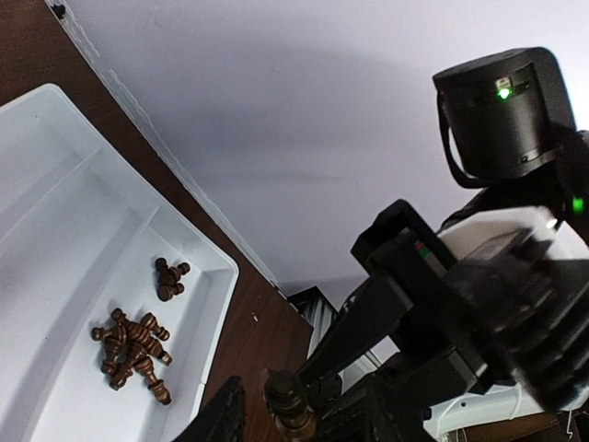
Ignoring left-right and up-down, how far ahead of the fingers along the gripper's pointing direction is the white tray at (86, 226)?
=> about 14.1 centimeters
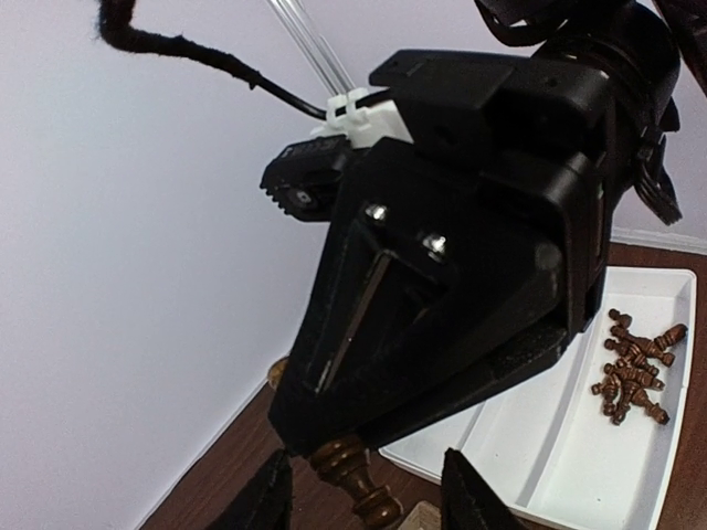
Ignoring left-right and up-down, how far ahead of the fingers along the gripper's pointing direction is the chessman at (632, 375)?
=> about 15.4 centimeters
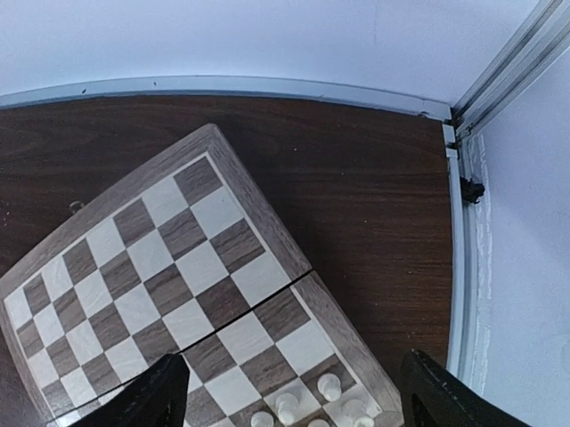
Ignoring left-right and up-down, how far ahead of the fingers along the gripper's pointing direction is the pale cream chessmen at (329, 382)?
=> about 6.1 centimeters
